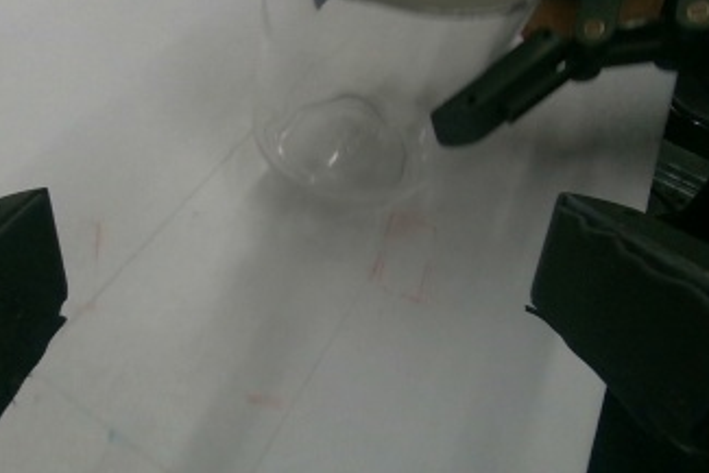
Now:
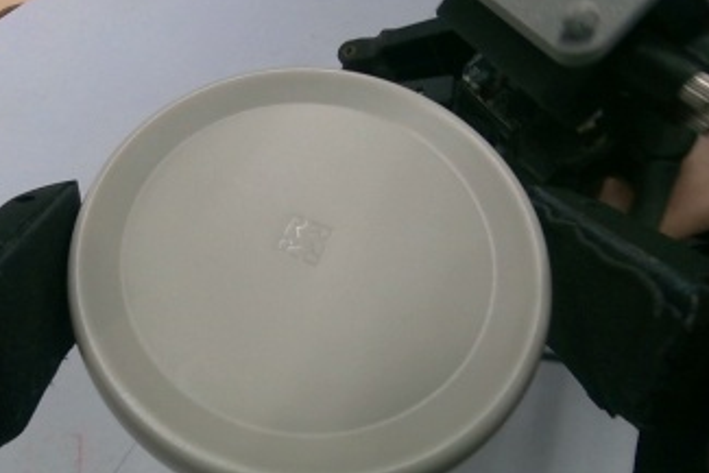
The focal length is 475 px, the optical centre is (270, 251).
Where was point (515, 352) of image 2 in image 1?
moved
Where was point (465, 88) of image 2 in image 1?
out of view
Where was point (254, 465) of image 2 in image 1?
out of view
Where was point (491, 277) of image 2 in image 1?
out of view
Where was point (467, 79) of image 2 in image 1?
out of view
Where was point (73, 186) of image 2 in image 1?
on the gripper
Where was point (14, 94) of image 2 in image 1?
out of view
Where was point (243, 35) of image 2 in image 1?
out of view
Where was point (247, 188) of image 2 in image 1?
out of view
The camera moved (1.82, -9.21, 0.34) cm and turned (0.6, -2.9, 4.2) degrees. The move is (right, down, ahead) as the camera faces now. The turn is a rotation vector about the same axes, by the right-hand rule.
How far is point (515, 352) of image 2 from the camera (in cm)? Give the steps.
Same point in image 1: it moved, so can't triangulate
Depth by eye ≈ 7.2 cm
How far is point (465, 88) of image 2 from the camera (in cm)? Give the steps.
Same point in image 1: out of view, so can't triangulate
Depth by eye ≈ 15.1 cm
